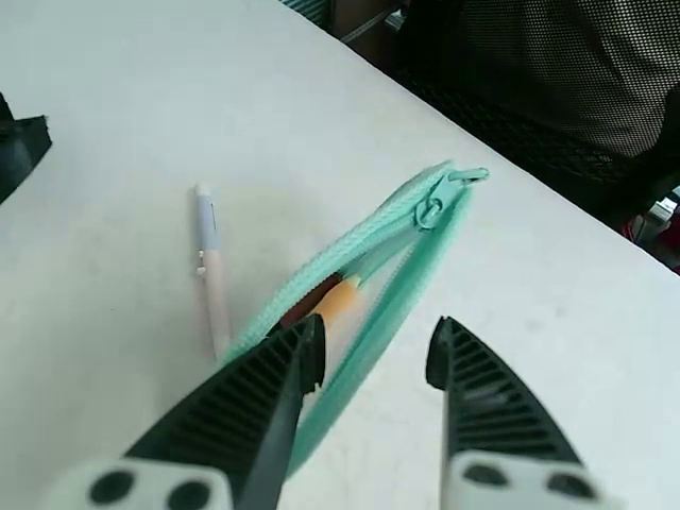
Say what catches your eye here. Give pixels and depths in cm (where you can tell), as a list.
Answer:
- pouch (367,275)
- pen (213,284): 32.8 cm

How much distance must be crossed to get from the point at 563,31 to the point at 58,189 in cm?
48.0

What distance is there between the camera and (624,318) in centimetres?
40.9

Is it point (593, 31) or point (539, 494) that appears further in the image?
point (593, 31)

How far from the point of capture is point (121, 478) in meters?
0.075

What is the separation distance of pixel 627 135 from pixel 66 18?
0.587 m

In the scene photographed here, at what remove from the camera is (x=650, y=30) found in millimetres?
451

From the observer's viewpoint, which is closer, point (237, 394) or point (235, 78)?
point (237, 394)

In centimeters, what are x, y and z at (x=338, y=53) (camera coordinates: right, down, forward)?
(-1.0, -19.7, 47.0)

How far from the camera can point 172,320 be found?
12.39 inches

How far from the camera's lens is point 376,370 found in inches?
13.19

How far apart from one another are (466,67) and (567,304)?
1.066 feet

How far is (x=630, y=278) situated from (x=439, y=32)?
0.359 m

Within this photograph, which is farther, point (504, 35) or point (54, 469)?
point (504, 35)

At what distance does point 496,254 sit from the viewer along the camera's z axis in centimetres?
40.5

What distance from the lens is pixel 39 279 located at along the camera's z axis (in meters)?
0.305

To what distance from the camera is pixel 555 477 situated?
0.076 meters

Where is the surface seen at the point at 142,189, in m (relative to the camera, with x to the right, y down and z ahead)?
(-0.150, -0.048, 0.352)
